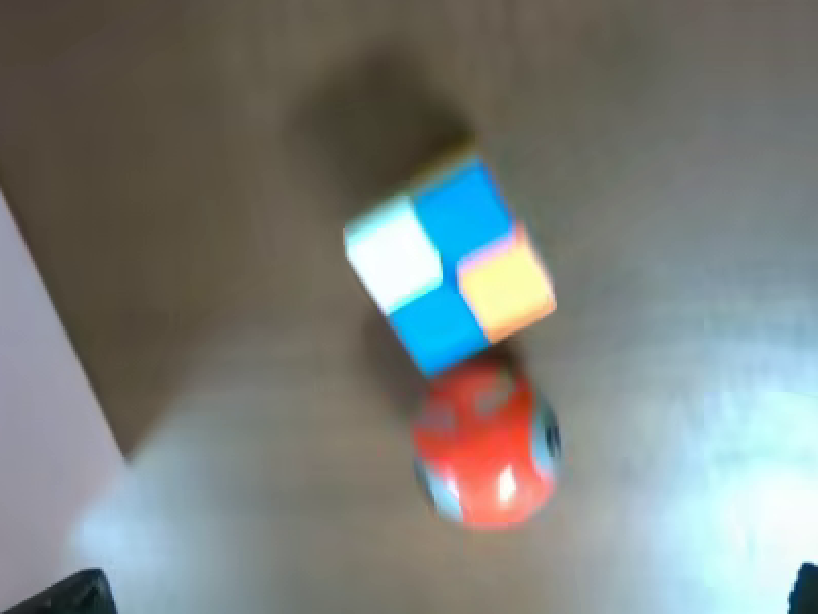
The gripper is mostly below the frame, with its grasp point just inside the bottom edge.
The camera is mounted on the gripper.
[INFO] the orange-red ball seen at (484, 449) side-to-side offset relative to the gripper: right: 16 mm
[INFO] the multicoloured cube seen at (447, 262) z-depth: 204 mm
[INFO] shift to point the gripper at the multicoloured cube seen at (447, 262): right: 3 mm, then up: 15 mm
[INFO] the orange-red ball seen at (484, 449) distance along gripper axis: 126 mm
